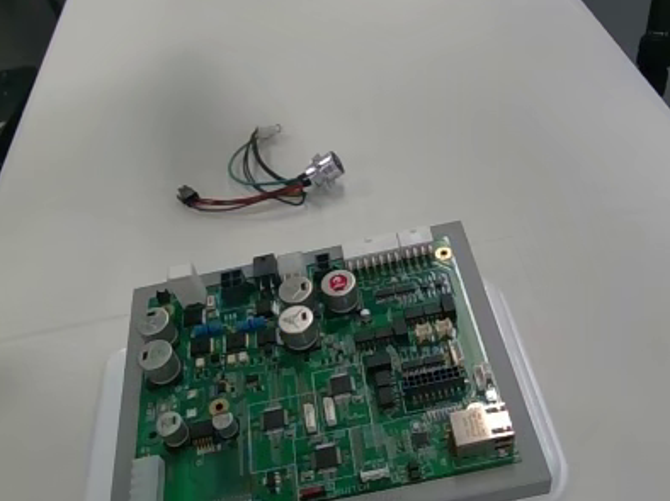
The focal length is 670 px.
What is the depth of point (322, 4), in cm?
91.5
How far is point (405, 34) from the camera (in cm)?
82.4
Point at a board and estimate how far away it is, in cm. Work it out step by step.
Location: (405, 382)
Edges: (140, 410), (482, 344)
Size in pixels = sqrt((482 - 140)^2 + (410 - 344)^2) = 348 px
True size: about 17.0 cm
Depth = focal length * true size / size in pixels = 670 * 17.0 / 348 = 32.7 cm
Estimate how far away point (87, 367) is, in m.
0.534
